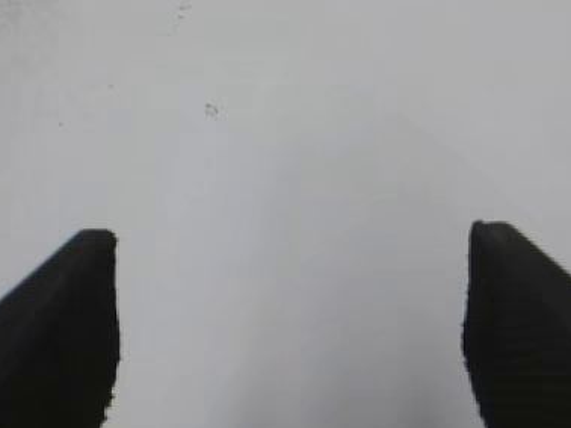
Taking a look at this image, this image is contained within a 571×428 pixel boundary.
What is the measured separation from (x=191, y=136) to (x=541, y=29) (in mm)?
231

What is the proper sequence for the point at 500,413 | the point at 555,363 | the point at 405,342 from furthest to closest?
the point at 405,342 → the point at 500,413 → the point at 555,363

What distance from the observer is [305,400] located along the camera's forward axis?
1.123 ft

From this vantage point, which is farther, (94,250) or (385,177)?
(385,177)

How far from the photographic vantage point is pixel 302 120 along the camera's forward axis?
418mm

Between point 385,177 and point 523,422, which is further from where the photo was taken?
point 385,177

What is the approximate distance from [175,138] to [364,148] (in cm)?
10.5

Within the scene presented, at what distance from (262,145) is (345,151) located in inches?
1.82

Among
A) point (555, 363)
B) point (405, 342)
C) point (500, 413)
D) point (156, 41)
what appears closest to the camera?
point (555, 363)

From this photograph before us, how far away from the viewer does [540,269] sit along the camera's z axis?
0.10 meters

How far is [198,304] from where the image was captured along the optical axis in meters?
0.36

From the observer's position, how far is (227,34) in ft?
1.48

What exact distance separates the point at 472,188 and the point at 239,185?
0.410 feet

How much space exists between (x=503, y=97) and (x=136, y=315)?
0.24 m

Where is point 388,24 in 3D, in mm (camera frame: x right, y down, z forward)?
(65, -119, 456)

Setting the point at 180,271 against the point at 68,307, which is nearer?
the point at 68,307

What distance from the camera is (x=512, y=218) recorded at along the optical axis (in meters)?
0.39

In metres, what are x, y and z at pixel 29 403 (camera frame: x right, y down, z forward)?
(-0.028, 0.021, 0.087)

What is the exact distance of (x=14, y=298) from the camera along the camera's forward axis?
0.317 feet

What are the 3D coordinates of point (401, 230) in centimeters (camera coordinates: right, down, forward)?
(6.0, 0.8, 38.5)

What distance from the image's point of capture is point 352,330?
1.175ft

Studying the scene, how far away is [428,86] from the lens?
1.417ft

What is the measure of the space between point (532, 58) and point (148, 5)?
0.24 m
